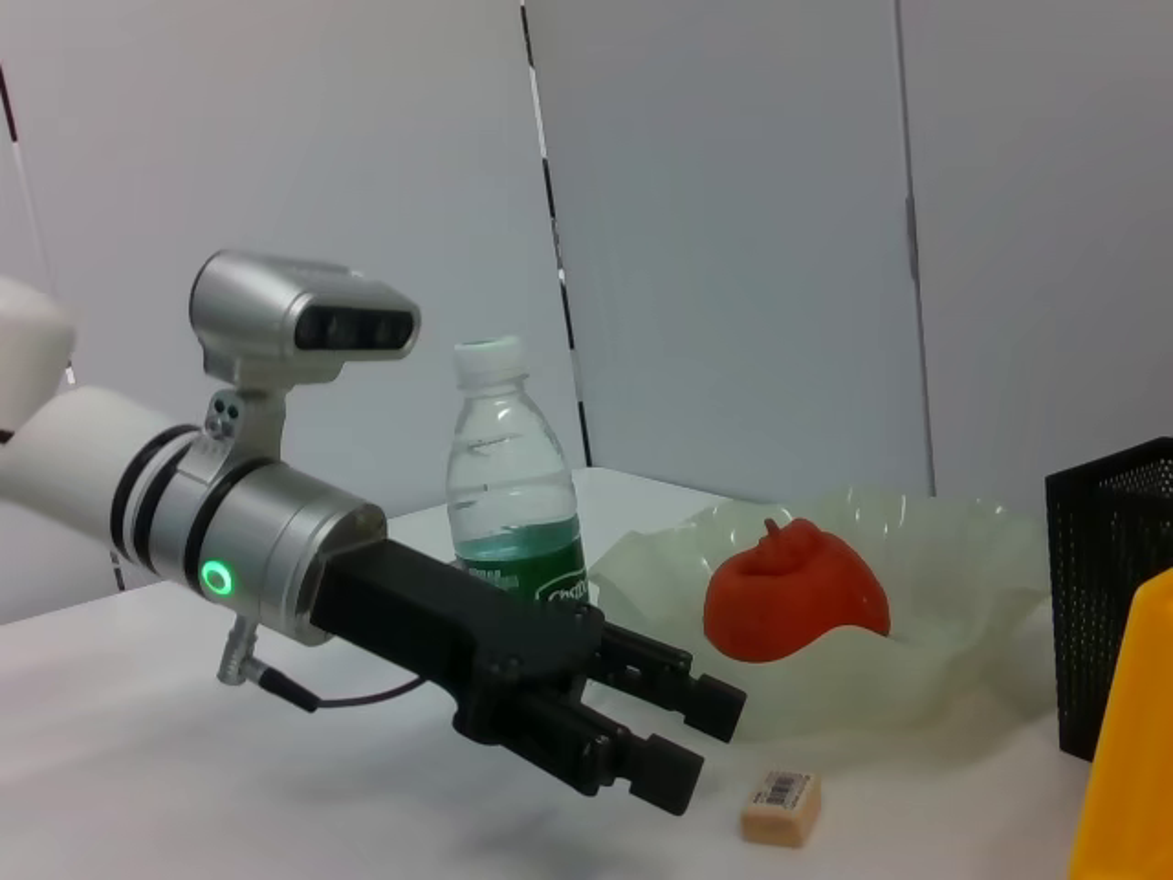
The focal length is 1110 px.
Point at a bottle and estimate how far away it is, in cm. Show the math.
Position in the image: (510, 490)
Edge pixels: (448, 481), (566, 466)
Size in the image = √((566 - 448)² + (481 - 466)²) = 119 px
Real size ≈ 5.4 cm
Depth = focal length × real size / size in the image = 1110 × 5.4 / 119 = 50.4 cm
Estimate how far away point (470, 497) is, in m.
0.50
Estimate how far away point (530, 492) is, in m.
0.50
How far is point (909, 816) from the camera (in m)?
0.41
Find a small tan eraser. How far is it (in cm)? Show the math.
Position in the image: (779, 814)
Edge pixels: (746, 805), (819, 812)
Size in the image = √((819 - 746)² + (812 - 805)²) = 73 px
Real size ≈ 2.8 cm
Depth = focal length × real size / size in the image = 1110 × 2.8 / 73 = 42.6 cm
